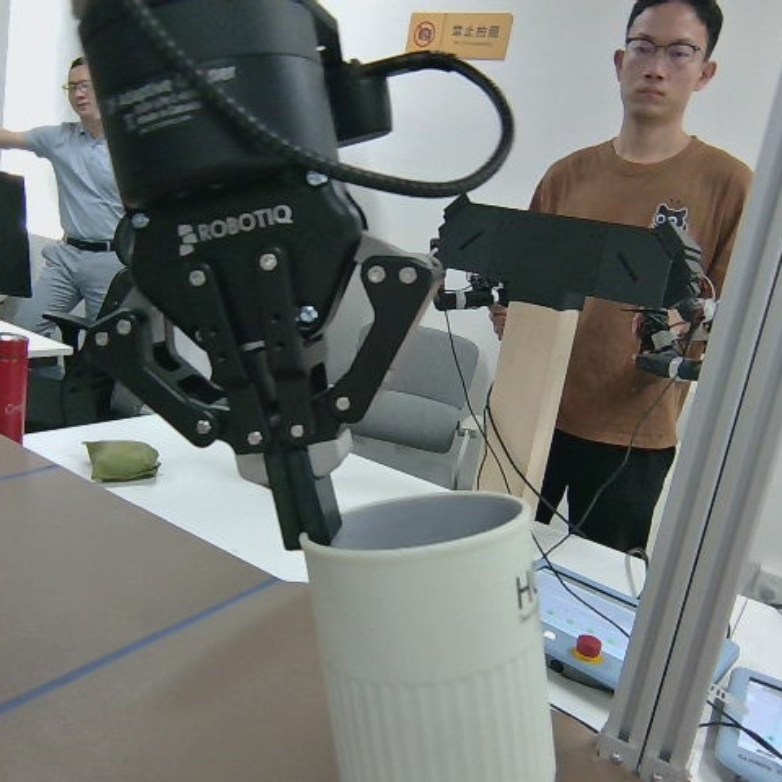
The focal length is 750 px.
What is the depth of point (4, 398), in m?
1.202
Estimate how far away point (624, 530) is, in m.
1.649
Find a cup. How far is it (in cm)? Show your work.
Location: (426, 601)
Edge pixels: (321, 654), (541, 632)
Size in the image = sqrt((541 - 321)^2 + (654 - 632)^2) = 221 px
Real size: about 6.8 cm
Distance = focal length * real size / size in the image = 750 * 6.8 / 221 = 23.1 cm
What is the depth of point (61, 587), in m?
0.738
